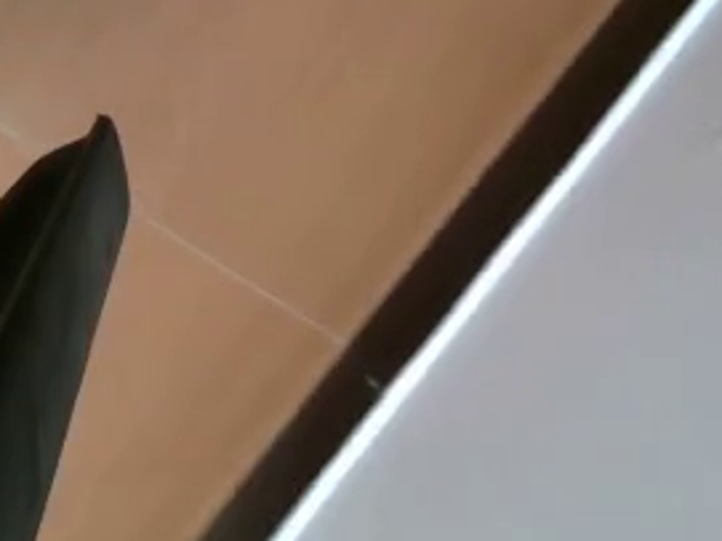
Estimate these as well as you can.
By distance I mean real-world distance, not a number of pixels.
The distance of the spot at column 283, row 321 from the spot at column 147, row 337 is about 12.2 cm.
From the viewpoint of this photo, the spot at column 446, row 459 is 73.2 cm away.
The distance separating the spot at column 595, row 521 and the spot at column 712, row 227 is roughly 23.3 cm.
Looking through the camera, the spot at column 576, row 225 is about 74.6 cm away.
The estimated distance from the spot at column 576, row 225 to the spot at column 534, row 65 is 16.5 cm.
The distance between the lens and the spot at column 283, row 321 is 79.8 cm.
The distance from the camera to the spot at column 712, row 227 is 64.5 cm.
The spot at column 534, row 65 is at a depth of 79.9 cm.
